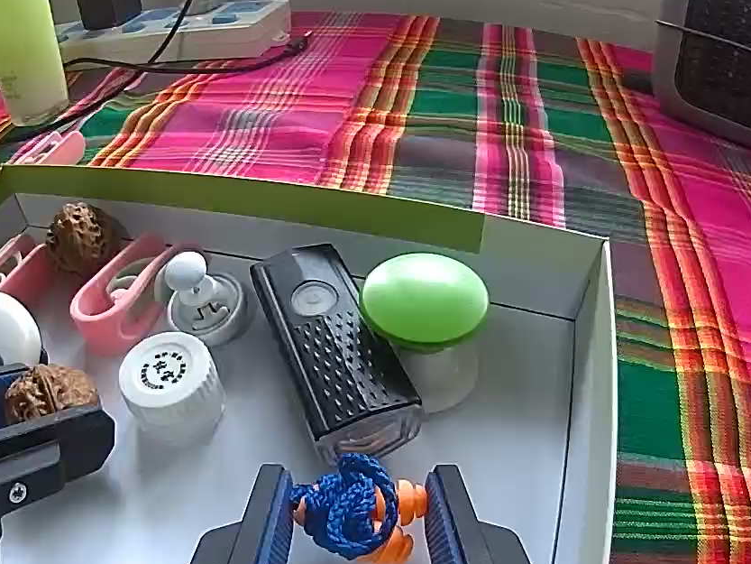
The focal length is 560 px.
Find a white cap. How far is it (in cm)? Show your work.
Location: (169, 379)
Opposite edges: (154, 334), (186, 439)
Size in pixels = sqrt((186 - 154)^2 + (439 - 334)^2) = 110 px
Real size: about 3.0 cm
Distance from the camera = focal length * real size / size in pixels = 560 * 3.0 / 110 = 15.3 cm
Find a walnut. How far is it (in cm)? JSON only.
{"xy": [53, 387], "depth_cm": 13.3}
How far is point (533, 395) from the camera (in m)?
0.15
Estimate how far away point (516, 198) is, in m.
0.22
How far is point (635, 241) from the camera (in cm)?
20.1
